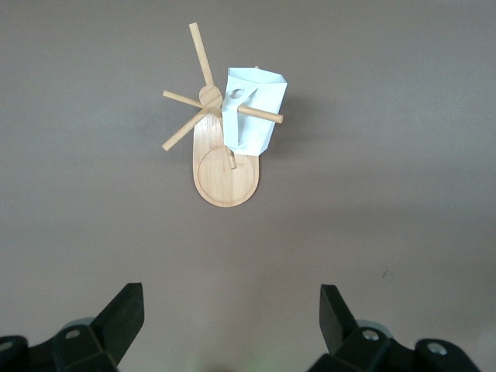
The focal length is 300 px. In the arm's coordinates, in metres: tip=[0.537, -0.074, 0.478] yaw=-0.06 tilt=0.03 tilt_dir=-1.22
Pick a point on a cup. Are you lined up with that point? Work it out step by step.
Cup: at (262, 135)
Going straight down, the gripper lands at: (242, 192)
Gap right in the image ≈ 0.032 m
Gap up in the image ≈ 0.106 m
Image right, in the arm's axes = (cos(yaw), sin(yaw)) = (cos(-0.06), sin(-0.06)) = (0.998, -0.060)
Image up, in the arm's axes = (-sin(yaw), cos(yaw)) = (0.060, 0.998)
Move = gap right × image right + gap up × image up = 0.032 × (0.998, -0.060) + 0.106 × (0.060, 0.998) = (0.038, 0.104) m
Goal = tip + move = (0.537, -0.074) + (0.038, 0.104) = (0.575, 0.030) m
Distance to move = √(0.038² + 0.104²) = 0.111 m
Lined up (within 0.02 m)? 0.111 ≥ 0.02, so no
